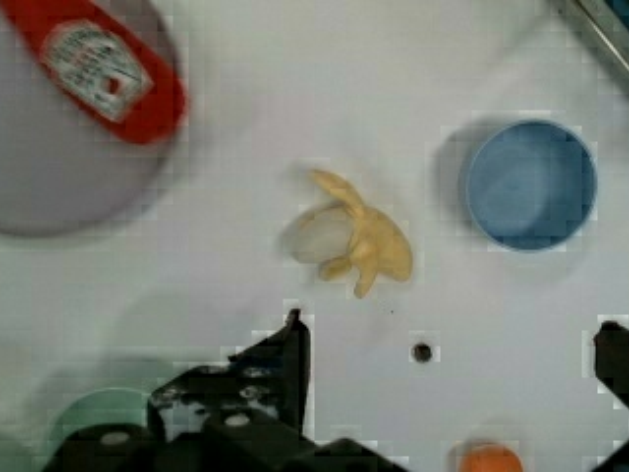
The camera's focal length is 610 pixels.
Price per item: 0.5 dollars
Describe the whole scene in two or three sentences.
A pale tabletop is seen from above, with a yellow peeled toy banana near the middle and a round blue container to its right. A red bottle with a white label lies on a round grey surface at the upper left, and a rounded orange object sits at the bottom edge. Black gripper parts reach in from the lower left and the right side.
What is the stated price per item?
The stated price is 0.5 dollars per item.
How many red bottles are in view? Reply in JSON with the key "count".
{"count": 1}
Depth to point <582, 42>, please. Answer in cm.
53 cm
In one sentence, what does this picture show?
It shows a robot gripper's view of a pale table holding a handful of toy-like food items and dishes.
